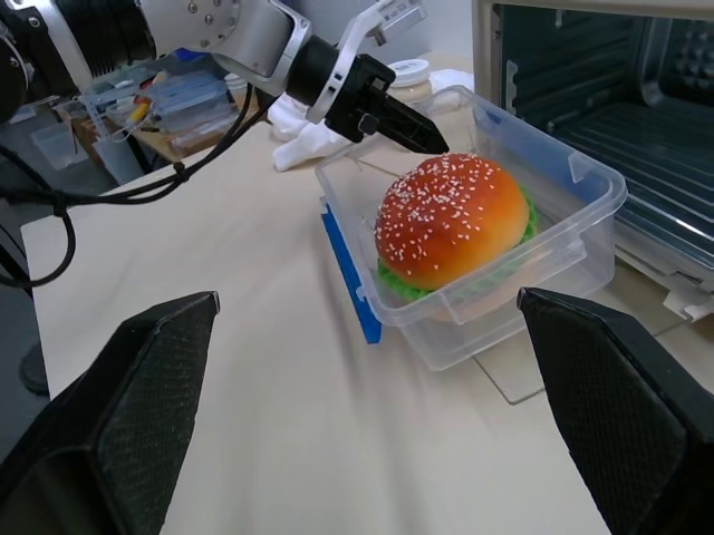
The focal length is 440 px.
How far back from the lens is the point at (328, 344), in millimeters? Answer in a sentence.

From the lens, the point at (328, 344) is about 329 millimeters away.

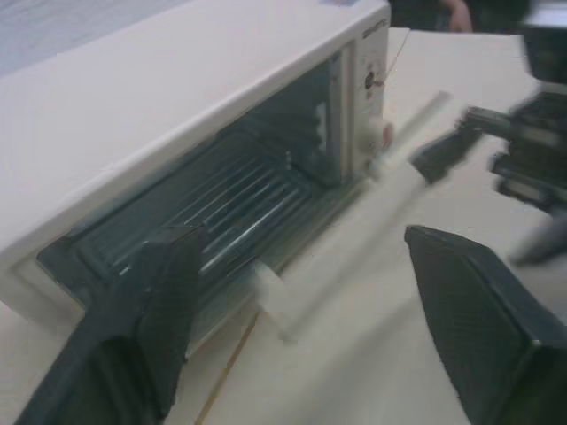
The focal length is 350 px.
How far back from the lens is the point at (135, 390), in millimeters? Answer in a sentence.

From the lens, the point at (135, 390) is about 65 millimeters away.

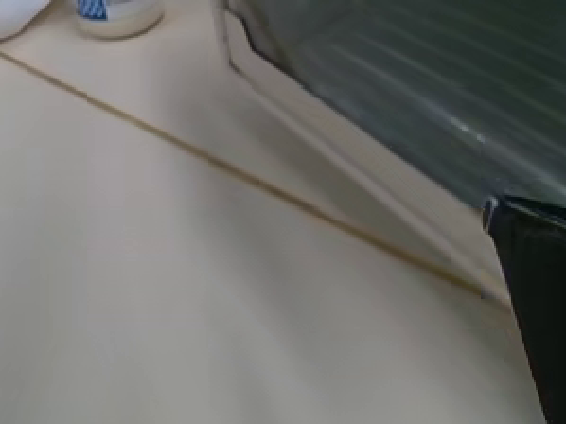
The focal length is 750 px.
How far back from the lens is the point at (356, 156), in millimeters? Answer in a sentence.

From the lens, the point at (356, 156) is about 285 millimeters away.

